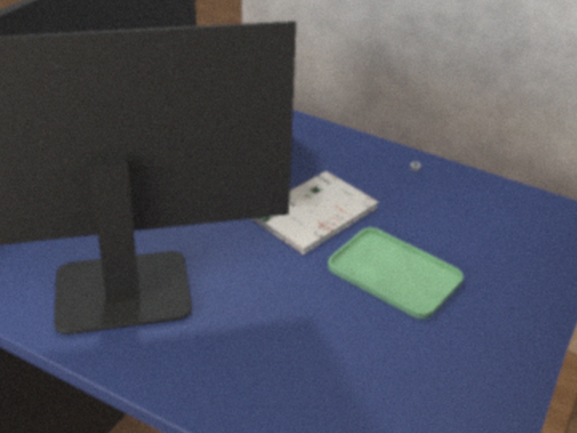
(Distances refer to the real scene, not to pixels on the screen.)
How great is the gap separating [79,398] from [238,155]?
1.04 meters

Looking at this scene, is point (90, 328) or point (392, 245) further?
point (392, 245)

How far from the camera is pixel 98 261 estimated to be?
57.07 inches

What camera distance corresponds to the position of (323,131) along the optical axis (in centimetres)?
183.1

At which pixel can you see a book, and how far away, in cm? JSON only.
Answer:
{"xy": [318, 211], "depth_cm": 157.4}

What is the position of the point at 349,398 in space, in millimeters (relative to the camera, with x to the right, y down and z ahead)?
(91, 271, 1237)

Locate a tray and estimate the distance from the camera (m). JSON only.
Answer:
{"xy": [395, 272], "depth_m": 1.458}

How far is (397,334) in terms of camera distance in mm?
1342

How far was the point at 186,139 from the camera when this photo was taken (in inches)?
48.77

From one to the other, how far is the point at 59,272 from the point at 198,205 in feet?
0.96

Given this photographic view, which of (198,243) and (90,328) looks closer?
(90,328)

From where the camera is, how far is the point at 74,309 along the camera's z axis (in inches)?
53.37

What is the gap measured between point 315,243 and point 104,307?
0.40 metres

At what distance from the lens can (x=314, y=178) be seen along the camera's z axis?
1662 mm

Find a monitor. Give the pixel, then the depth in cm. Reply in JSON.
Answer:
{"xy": [95, 147], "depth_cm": 121.5}

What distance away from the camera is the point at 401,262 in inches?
58.21

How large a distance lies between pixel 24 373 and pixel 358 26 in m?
1.11

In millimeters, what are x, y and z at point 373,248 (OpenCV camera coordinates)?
(157, 59, 1508)

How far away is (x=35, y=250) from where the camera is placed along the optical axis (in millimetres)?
1484
